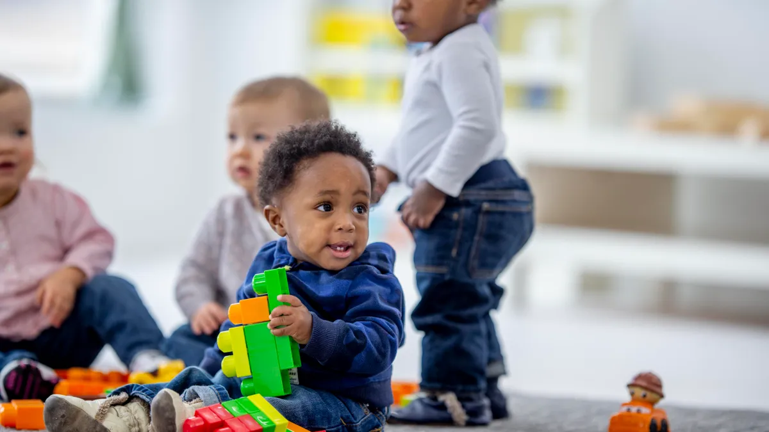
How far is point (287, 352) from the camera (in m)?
2.644
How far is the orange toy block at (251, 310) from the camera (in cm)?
265.1
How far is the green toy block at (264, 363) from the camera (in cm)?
266.5
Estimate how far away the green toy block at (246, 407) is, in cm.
262.7
